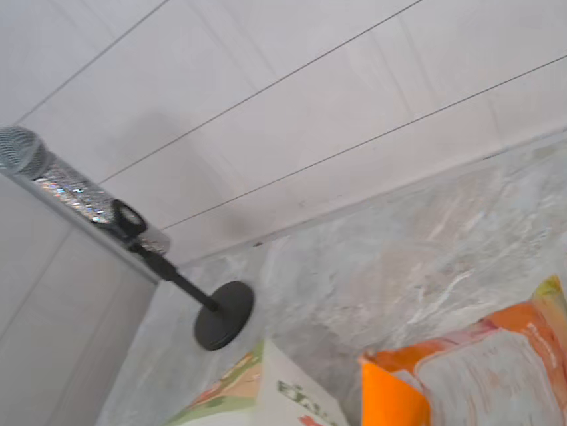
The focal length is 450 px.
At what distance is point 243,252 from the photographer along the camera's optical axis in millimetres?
846

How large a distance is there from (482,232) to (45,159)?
50.2 centimetres

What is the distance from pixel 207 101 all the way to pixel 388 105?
9.93 inches

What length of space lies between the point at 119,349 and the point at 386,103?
674 mm

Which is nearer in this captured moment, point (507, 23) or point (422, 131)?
point (507, 23)

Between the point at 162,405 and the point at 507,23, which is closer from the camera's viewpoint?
the point at 507,23

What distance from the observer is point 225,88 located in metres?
0.66

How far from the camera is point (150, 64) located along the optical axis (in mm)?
676

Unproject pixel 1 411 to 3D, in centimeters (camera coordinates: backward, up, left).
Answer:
(-76.9, -29.6, 43.3)

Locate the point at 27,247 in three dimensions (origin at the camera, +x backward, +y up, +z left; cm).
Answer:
(-86.5, -6.4, 41.8)

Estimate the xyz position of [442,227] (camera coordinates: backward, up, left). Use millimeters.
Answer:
(-556, -17, -206)

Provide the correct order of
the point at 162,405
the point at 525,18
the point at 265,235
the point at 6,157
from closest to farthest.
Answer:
1. the point at 525,18
2. the point at 6,157
3. the point at 162,405
4. the point at 265,235

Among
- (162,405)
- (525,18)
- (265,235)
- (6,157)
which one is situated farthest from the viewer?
(265,235)

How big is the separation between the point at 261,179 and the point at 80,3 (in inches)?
11.46

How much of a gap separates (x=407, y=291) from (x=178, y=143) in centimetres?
42.2

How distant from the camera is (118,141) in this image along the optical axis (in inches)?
31.44

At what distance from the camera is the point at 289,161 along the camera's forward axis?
2.331 ft

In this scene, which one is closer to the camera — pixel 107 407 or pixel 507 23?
pixel 507 23

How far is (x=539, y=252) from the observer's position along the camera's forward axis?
1.433 ft

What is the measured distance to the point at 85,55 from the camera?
0.70m

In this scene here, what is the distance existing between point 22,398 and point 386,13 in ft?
2.53

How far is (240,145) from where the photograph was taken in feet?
2.36

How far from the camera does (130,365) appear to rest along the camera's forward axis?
854 mm
